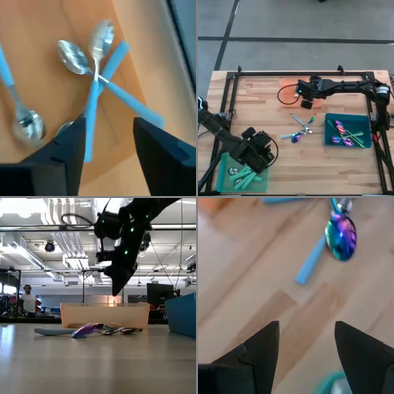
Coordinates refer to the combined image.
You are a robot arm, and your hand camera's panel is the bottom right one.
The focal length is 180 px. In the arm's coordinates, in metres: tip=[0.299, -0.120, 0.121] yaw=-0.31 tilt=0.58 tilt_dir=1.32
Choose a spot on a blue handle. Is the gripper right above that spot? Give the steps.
Blue handle: pixel (310, 259)
Where the gripper would land: (303, 333)
Error right in the image ~ 0.013 m
Error up in the image ~ 0.105 m
Image right, in the arm's axes = (cos(yaw), sin(yaw)) = (cos(-0.31), sin(-0.31)) = (0.952, -0.305)
Image up, in the arm's axes = (-sin(yaw), cos(yaw)) = (0.305, 0.952)
Move = error right * image right + error up * image up = 0.013 * (0.952, -0.305) + 0.105 * (0.305, 0.952) = (0.044, 0.096) m
Goal = tip + move = (0.299, -0.120) + (0.044, 0.096) = (0.343, -0.024) m
Length of the move = sqrt(0.044**2 + 0.096**2) = 0.106 m
Lined up (within 0.02 m)? 0.106 >= 0.02, so no
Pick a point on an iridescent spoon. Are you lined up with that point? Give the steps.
Iridescent spoon: pixel (341, 238)
Where the gripper would land: (303, 333)
Error right in the image ~ 0.057 m
Error up in the image ~ 0.131 m
Image right, in the arm's axes = (cos(yaw), sin(yaw)) = (cos(-0.31), sin(-0.31)) = (0.952, -0.305)
Image up, in the arm's axes = (-sin(yaw), cos(yaw)) = (0.305, 0.952)
Move = error right * image right + error up * image up = 0.057 * (0.952, -0.305) + 0.131 * (0.305, 0.952) = (0.094, 0.107) m
Goal = tip + move = (0.299, -0.120) + (0.094, 0.107) = (0.393, -0.013) m
Length of the move = sqrt(0.094**2 + 0.107**2) = 0.142 m
Lined up (within 0.02 m)? 0.142 >= 0.02, so no
